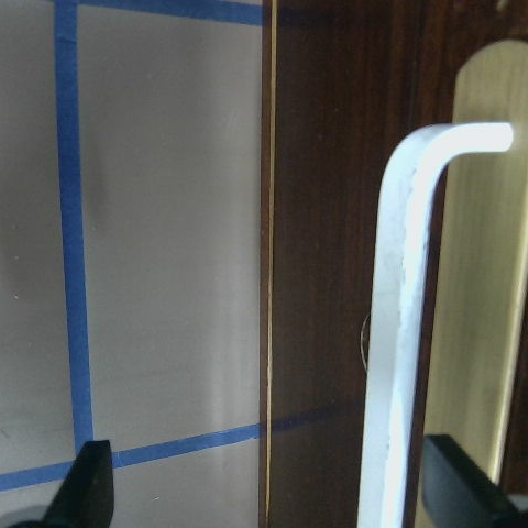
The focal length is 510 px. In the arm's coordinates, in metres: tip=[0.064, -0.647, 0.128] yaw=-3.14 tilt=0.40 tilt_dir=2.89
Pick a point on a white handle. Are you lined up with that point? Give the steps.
White handle: at (417, 162)
Spot straight below the gripper: (157, 326)
Offset right in the picture ≈ 0.030 m
Offset up in the picture ≈ 0.088 m
Picture right, in the arm's axes = (cos(yaw), sin(yaw)) = (cos(-3.14), sin(-3.14)) = (-1.000, -0.002)
Picture up, in the arm's axes = (-sin(yaw), cos(yaw)) = (0.002, -1.000)
Move = offset right × picture right + offset up × picture up = 0.030 × (-1.000, -0.002) + 0.088 × (0.002, -1.000) = (-0.030, -0.088) m
New position = tip + move = (0.064, -0.647) + (-0.030, -0.088) = (0.034, -0.735) m
Distance to move = √((-0.030)² + (-0.088)²) = 0.093 m
Lined up (within 0.02 m)? 0.093 ≥ 0.02, so no
